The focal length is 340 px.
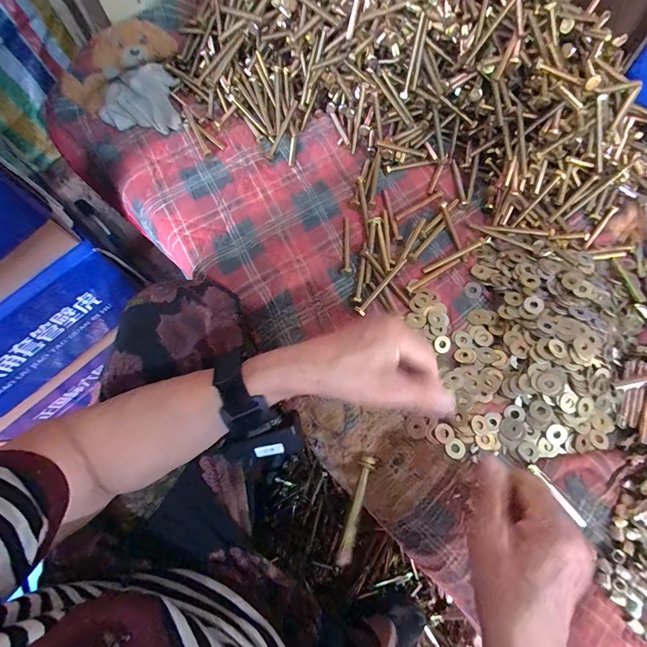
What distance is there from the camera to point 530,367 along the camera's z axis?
13.20 inches

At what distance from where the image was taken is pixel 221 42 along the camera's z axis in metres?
0.45

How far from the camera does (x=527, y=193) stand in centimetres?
42.7

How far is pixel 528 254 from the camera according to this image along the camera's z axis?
407 millimetres

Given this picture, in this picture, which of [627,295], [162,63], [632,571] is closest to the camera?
[632,571]

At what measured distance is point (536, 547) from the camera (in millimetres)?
214

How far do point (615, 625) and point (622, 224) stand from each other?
437 millimetres

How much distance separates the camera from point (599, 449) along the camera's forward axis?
0.34 m

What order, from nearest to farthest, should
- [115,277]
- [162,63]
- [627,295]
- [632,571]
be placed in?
[632,571]
[627,295]
[162,63]
[115,277]

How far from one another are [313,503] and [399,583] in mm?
223

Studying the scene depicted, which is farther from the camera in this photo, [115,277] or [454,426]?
[115,277]

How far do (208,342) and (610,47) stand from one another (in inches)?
22.86

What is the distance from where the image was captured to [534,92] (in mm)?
395

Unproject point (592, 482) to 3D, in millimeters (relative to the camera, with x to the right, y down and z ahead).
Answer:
(257, 152, 323)

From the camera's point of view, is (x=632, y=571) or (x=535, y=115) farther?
(x=535, y=115)

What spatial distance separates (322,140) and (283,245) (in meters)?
0.19

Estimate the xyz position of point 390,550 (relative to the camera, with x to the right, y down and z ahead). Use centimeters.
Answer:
(12.2, 41.3, 61.4)

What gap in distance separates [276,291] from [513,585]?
316 mm

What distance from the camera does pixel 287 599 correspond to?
1.232 ft

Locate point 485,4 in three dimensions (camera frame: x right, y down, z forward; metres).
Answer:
(0.183, -0.361, 0.382)

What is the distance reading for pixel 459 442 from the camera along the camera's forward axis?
33.6 centimetres

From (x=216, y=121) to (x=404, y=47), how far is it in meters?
0.26

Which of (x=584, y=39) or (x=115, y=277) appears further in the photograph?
(x=115, y=277)
